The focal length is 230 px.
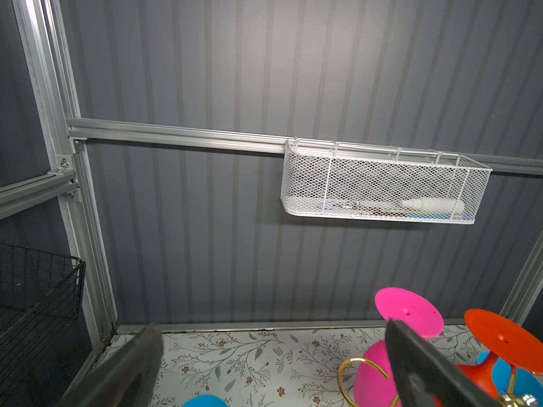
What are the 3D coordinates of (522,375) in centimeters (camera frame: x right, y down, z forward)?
(42.3, 27.1, 37.7)

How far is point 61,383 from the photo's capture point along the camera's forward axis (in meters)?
0.479

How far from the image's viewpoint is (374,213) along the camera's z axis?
1.425 feet

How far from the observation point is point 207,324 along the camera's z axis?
619 mm

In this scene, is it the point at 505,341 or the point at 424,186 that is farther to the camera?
the point at 424,186

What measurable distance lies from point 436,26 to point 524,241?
62.4cm

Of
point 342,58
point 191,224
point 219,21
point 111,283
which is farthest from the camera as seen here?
point 111,283

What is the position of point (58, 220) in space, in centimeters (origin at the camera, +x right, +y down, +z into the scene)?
(-42.0, 3.2, 45.5)

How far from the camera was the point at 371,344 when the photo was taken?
1.946ft

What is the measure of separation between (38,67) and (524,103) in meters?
0.976

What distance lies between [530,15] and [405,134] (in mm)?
306

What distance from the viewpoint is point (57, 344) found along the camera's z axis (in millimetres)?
465

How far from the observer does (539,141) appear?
547 millimetres

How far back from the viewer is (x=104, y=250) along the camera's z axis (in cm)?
54.6

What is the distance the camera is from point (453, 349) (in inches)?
23.47

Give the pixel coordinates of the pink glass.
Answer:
(407, 315)

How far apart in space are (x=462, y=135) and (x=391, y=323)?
2.027 feet

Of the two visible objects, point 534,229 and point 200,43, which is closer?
point 200,43
